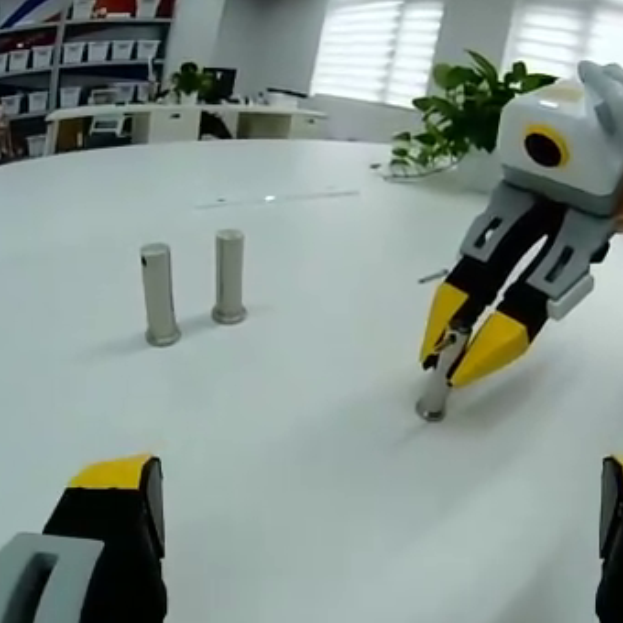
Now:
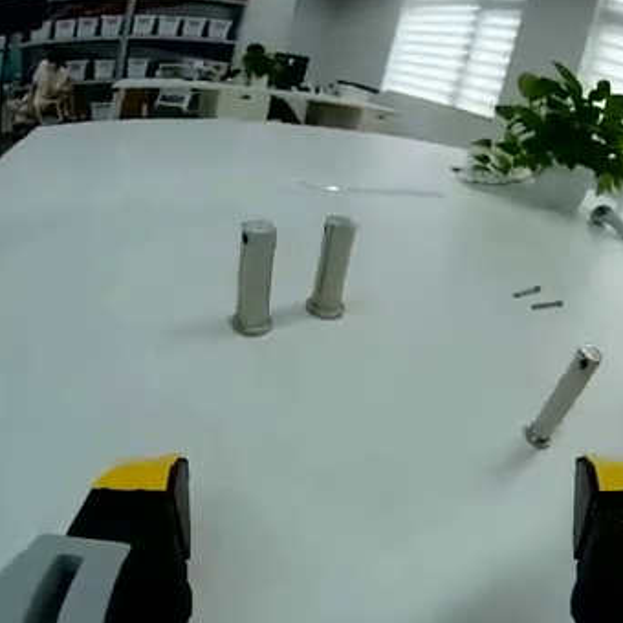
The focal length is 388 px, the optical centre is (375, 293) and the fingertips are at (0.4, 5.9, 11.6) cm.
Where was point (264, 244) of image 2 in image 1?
[160, 264]
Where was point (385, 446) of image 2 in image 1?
[283, 432]
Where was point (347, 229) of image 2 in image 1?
[236, 241]
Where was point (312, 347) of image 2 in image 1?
[217, 351]
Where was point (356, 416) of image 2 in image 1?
[256, 408]
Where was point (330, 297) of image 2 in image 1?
[231, 304]
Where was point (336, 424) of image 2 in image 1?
[237, 416]
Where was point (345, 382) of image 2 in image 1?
[246, 378]
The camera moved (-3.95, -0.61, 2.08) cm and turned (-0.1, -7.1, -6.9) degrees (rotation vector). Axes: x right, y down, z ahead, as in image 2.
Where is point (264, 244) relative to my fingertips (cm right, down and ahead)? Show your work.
Match in image 1: (160, 264)
Lens distortion: too large to triangulate
Depth ≈ 19.6 cm
Right of the camera ≈ -5.8 cm
Down from the camera ≈ -2.5 cm
From the fingertips = (right, down, depth) − fingertips = (-5.8, -2.5, 19.6) − (0.4, 5.9, 11.6) = (-6.2, -8.4, 8.0) cm
Between the fingers? no
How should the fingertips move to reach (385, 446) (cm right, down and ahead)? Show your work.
Match in image 1: (283, 432)
Lens distortion: too large to triangulate
Depth ≈ 17.3 cm
Right of the camera ≈ 0.5 cm
Down from the camera ≈ 7.2 cm
From the fingertips = (right, down, depth) − fingertips = (0.5, 7.2, 17.3) − (0.4, 5.9, 11.6) = (0.1, 1.3, 5.7) cm
Between the fingers? no
